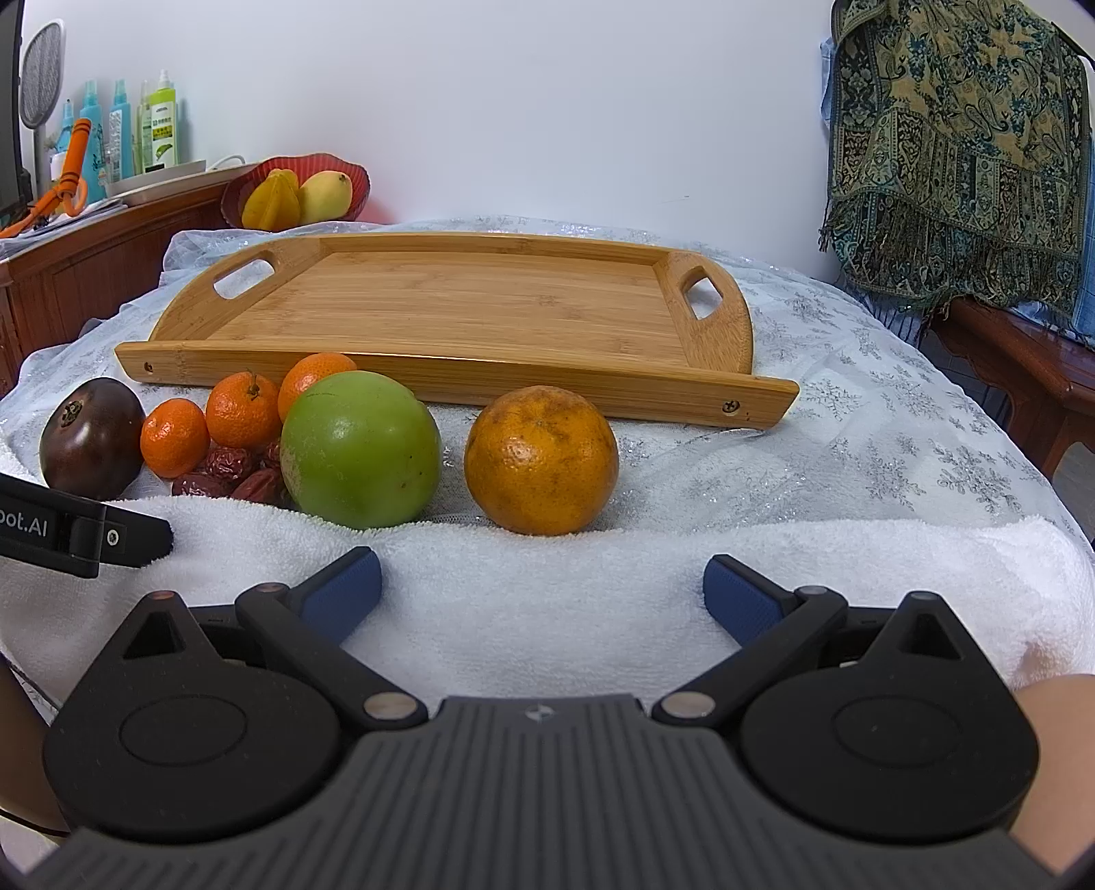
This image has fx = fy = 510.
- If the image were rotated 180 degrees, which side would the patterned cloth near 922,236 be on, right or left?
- left
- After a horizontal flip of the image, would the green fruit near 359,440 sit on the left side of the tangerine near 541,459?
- no
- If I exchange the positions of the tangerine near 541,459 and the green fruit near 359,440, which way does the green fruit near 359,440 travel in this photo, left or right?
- right
